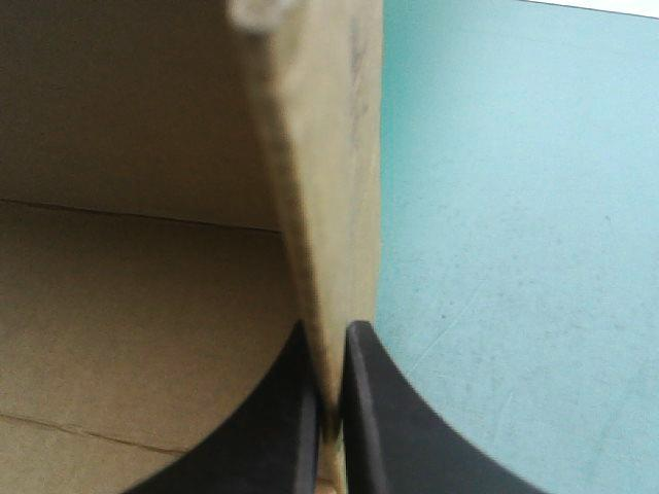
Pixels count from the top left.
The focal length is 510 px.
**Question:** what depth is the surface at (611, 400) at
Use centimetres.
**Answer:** 24.4 centimetres.

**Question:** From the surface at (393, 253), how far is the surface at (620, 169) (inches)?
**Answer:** 6.2 inches.

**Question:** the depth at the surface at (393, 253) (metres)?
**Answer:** 0.303 metres.

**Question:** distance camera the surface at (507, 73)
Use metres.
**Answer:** 0.389 metres.

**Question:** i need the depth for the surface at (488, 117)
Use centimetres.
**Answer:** 36.2 centimetres.

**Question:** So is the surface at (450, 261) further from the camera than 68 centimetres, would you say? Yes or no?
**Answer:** No.

